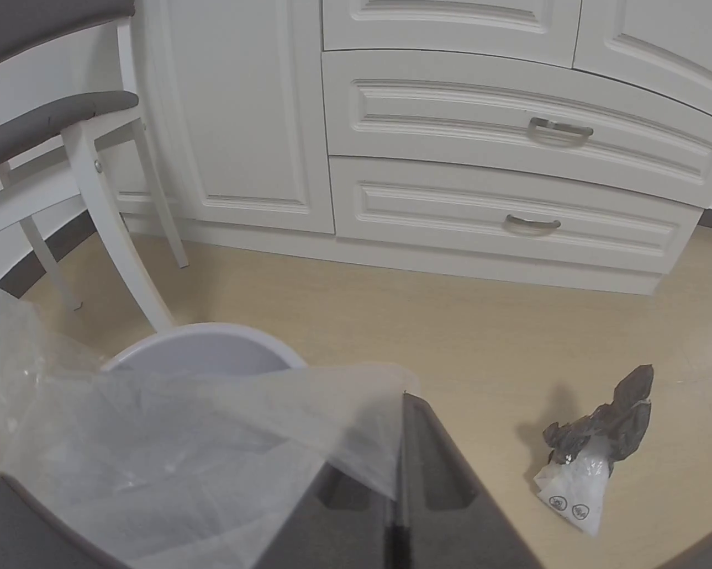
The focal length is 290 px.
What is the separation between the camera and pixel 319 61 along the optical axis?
0.39 meters

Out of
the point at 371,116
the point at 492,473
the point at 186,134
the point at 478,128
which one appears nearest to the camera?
the point at 492,473

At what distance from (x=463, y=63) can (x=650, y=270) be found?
609mm

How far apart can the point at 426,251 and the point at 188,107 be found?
0.60 m

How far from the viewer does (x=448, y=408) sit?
0.41m

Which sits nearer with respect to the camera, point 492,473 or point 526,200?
point 492,473

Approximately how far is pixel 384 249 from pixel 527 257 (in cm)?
31.0

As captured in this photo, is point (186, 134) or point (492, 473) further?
point (186, 134)

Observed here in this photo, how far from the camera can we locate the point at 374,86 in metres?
0.39

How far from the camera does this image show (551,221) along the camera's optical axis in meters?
0.46

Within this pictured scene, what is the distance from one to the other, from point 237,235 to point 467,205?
0.56 meters

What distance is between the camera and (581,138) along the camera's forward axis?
342mm

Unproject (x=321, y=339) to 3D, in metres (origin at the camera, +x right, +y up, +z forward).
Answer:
(-0.062, -0.099, 0.522)

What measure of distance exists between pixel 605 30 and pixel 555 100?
0.474ft

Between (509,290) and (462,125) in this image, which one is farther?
(509,290)

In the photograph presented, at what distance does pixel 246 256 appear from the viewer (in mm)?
721

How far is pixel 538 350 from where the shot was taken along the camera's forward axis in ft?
1.50

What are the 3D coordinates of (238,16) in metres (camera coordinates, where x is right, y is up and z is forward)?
(-0.221, 0.452, 0.356)

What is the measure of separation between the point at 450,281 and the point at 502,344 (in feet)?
0.61

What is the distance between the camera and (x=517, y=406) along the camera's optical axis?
15.32 inches

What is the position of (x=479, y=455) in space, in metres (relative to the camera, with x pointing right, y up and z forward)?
(0.163, -0.240, 0.346)

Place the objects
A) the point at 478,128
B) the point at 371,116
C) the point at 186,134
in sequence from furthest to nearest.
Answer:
the point at 186,134, the point at 371,116, the point at 478,128

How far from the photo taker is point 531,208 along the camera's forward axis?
0.46 metres
